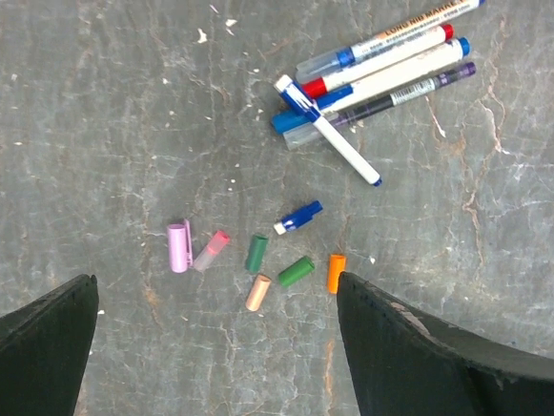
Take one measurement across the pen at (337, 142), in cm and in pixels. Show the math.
Real span ≈ 11.0 cm
Opposite edges: (278, 79), (377, 185)
Span in pixels = √((377 - 278)² + (185 - 79)²) = 145 px
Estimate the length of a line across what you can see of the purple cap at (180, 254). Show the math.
Real span ≈ 4.3 cm
Opposite edges: (177, 223), (182, 272)
Span in pixels = √((182 - 177)² + (272 - 223)²) = 49 px
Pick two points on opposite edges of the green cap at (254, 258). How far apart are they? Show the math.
Real span ≈ 3.4 cm
Opposite edges: (250, 272), (261, 235)
Span in pixels = √((261 - 250)² + (272 - 235)²) = 39 px
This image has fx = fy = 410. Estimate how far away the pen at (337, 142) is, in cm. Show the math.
Distance = focal length · real span / span in pixels = 410 · 11.0 / 145 = 31.1 cm
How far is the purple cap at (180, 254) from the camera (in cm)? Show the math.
Distance = focal length · real span / span in pixels = 410 · 4.3 / 49 = 36.0 cm
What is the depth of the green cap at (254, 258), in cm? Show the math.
Distance = focal length · real span / span in pixels = 410 · 3.4 / 39 = 35.7 cm
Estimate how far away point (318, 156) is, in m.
0.330
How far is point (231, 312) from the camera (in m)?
0.374
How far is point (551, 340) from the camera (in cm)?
32.0
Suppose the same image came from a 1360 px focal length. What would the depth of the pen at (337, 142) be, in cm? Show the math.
Distance = focal length · real span / span in pixels = 1360 · 11.0 / 145 = 103.2 cm
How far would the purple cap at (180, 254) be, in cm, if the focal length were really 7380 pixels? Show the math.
Distance = focal length · real span / span in pixels = 7380 · 4.3 / 49 = 647.6 cm
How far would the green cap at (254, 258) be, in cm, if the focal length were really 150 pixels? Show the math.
Distance = focal length · real span / span in pixels = 150 · 3.4 / 39 = 13.1 cm
